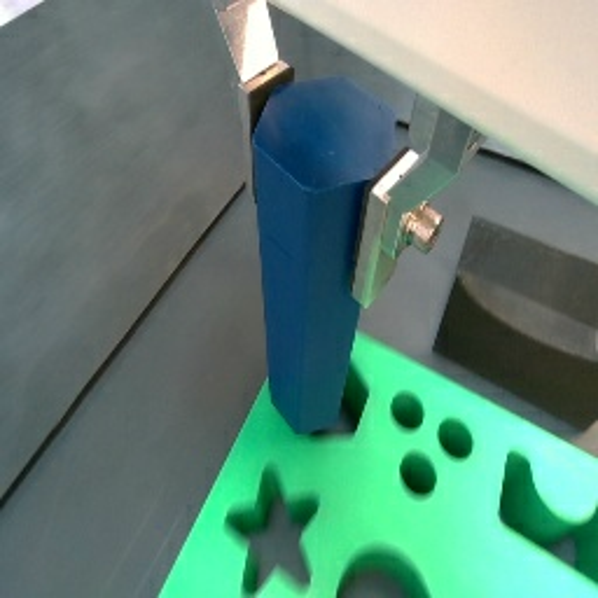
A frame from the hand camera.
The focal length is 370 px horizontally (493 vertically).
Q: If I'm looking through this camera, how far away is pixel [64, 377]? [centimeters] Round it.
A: 30
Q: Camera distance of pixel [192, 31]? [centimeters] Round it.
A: 39
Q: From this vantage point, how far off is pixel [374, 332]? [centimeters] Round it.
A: 33
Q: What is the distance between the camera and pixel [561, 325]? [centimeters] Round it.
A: 31
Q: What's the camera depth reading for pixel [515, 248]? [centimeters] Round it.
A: 32
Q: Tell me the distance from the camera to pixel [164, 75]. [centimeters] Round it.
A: 36
